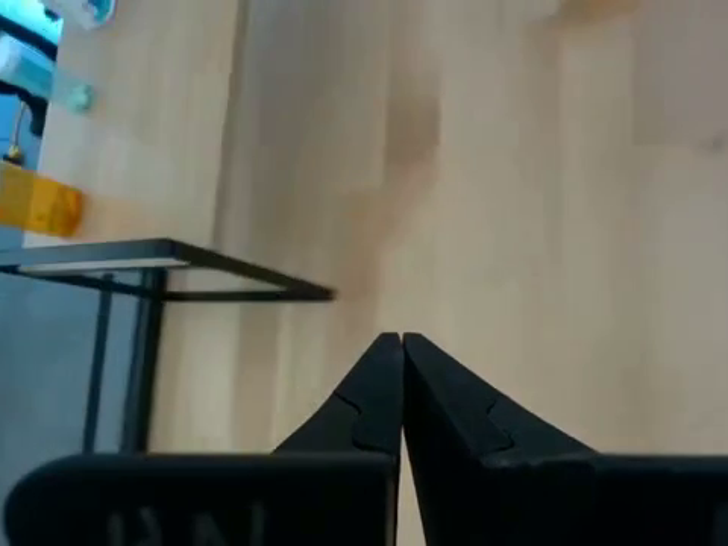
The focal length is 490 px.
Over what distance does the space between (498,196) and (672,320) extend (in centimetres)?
14.1

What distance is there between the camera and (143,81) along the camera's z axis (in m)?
0.348

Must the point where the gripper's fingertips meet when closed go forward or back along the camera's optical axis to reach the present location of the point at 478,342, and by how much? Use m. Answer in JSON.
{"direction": "forward", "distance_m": 0.247}

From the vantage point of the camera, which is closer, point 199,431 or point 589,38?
point 589,38

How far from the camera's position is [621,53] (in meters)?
0.349

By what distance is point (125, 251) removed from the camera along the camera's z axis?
10.84 inches

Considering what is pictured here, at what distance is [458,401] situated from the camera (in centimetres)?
7.2

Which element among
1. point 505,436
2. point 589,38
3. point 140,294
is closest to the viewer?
point 505,436

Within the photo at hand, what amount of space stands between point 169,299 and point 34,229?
0.585 ft

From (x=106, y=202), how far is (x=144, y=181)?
0.038 metres

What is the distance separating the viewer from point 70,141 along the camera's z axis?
37.6 cm

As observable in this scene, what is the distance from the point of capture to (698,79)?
1.066ft

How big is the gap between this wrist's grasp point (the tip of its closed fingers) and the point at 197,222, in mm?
225

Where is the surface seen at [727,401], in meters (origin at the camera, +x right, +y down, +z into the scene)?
(0.212, 0.075, 0.288)

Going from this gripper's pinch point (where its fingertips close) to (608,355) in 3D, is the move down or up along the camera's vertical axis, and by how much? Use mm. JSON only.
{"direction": "down", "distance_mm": 33}

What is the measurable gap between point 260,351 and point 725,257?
0.352m

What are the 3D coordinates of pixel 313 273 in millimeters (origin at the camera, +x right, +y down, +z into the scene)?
(-45, 1, 429)

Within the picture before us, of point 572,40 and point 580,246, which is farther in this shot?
point 572,40

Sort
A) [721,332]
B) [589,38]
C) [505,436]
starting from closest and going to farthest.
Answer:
[505,436]
[721,332]
[589,38]

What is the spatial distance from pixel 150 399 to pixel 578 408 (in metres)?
0.390

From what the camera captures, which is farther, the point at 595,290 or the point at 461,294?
the point at 461,294

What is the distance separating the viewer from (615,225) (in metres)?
0.331

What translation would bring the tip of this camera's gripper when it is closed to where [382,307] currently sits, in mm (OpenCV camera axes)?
(7, 7, 286)

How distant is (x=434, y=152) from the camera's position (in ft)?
1.309

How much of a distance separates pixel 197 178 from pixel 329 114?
0.184m

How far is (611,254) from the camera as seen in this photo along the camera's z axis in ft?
1.079

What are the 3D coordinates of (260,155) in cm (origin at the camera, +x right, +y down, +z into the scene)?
(-10.2, -11.5, 48.0)
